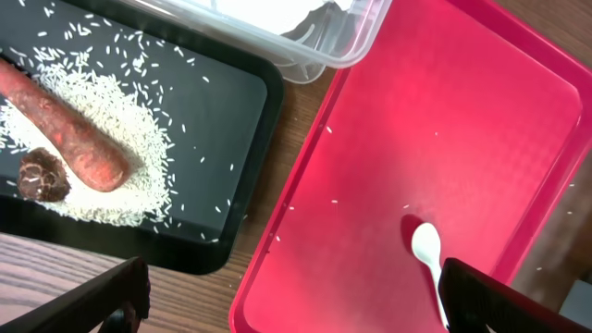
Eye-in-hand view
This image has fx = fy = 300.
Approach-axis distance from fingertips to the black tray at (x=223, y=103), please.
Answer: Roughly 0.192 m.
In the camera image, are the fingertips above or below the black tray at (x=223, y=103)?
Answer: Below.
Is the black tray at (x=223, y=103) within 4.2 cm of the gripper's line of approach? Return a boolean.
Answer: False
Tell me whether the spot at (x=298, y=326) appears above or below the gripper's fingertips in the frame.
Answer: Below.
